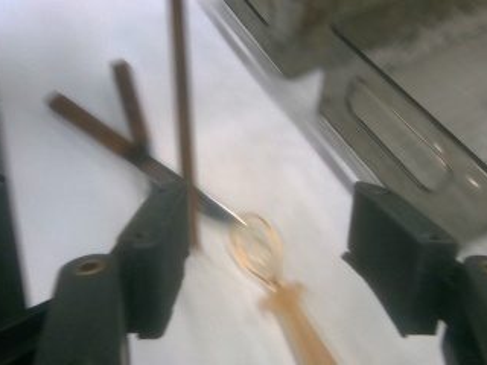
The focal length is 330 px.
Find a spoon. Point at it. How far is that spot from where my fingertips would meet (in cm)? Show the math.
Where the fingertips would meet: pixel (266, 202), depth: about 11.2 cm
Spoon: pixel (257, 247), depth: about 22.0 cm
Forward = object depth - fingertip depth = 22.0 - 11.2 = 10.8 cm
Right of the fingertips: about 0.3 cm
Down from the fingertips: about 3.6 cm
Total distance = sqrt(forward^2 + right^2 + down^2) = sqrt(10.8^2 + 0.3^2 + 3.6^2) = 11.4 cm
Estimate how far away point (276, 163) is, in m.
0.252
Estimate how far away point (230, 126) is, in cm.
27.1
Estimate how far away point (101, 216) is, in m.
0.235
